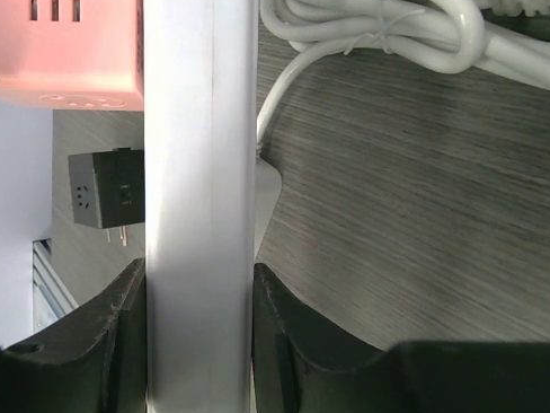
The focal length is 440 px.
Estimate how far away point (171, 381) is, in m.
0.124
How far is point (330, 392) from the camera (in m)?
0.050
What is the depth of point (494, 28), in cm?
14.1
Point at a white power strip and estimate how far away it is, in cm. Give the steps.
Location: (198, 175)
Edge pixels: (147, 218), (253, 218)
Span in pixels = 253 − 147 = 106 px
Actual span ≈ 2.8 cm
Distance = focal length × actual span ÷ span in pixels = 440 × 2.8 ÷ 106 = 11.6 cm
